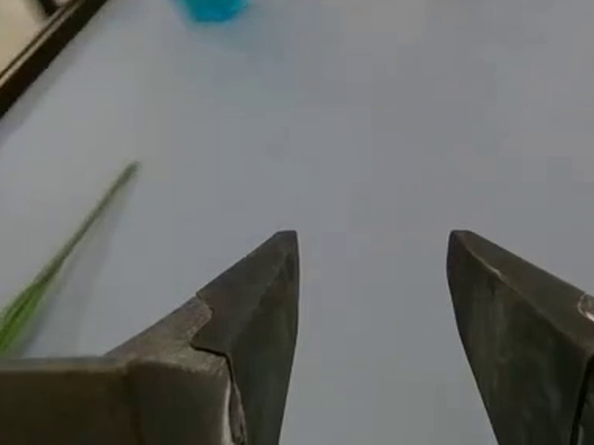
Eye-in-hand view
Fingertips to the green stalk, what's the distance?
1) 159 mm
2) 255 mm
2
